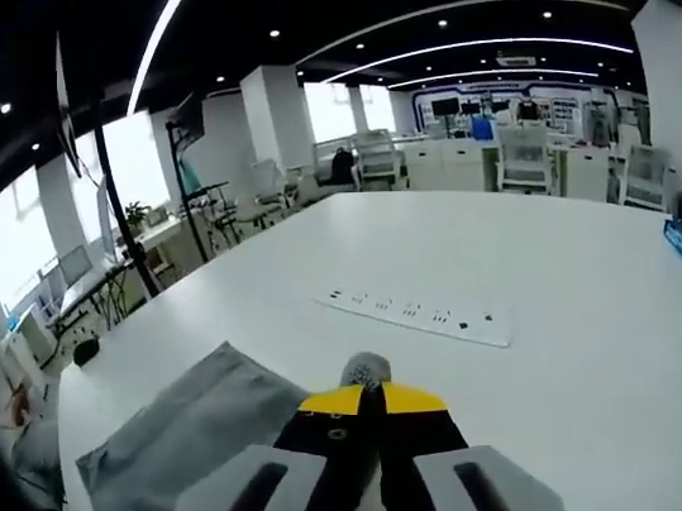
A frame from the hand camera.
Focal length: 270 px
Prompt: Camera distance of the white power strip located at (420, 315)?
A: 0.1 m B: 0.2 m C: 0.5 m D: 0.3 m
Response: D

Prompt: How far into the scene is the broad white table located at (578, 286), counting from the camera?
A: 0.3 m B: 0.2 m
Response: A

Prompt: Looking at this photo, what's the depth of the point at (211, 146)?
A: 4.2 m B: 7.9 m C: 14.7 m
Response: A

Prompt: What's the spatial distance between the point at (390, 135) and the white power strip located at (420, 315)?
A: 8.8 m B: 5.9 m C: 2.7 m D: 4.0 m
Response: C

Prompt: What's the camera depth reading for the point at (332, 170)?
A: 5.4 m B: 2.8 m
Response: B

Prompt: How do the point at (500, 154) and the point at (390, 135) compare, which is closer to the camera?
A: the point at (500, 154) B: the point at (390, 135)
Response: A

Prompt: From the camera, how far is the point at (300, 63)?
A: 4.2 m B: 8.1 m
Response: A

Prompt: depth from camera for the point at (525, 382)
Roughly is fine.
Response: 0.2 m.

